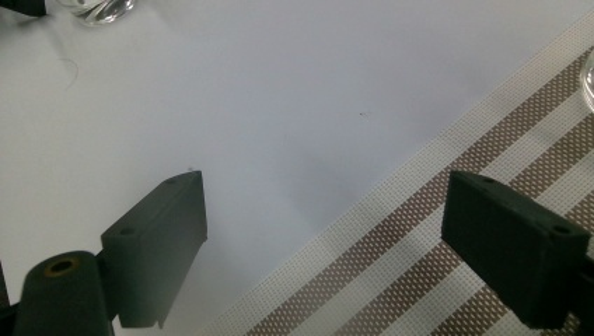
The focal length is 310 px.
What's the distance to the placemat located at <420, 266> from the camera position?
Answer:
0.132 metres, roughly.
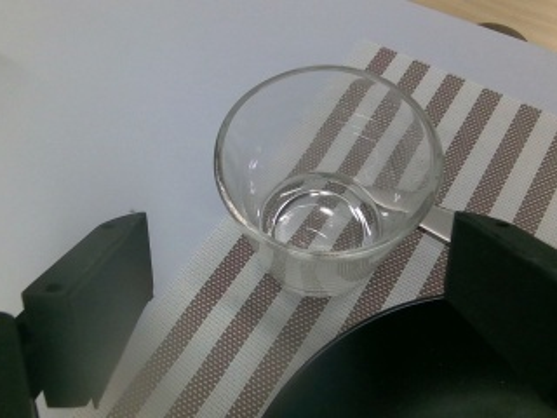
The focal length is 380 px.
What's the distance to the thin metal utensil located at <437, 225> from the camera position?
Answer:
0.198 metres, roughly.
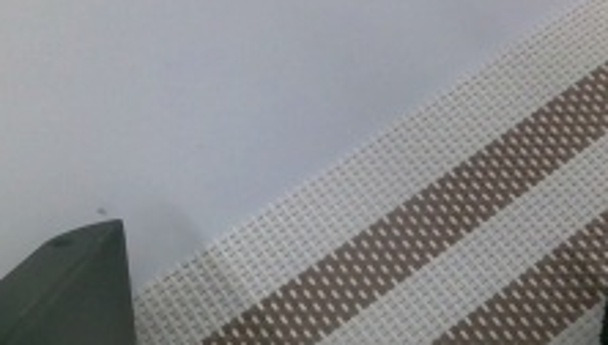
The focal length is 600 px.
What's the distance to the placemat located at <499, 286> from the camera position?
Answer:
0.104 metres, roughly.
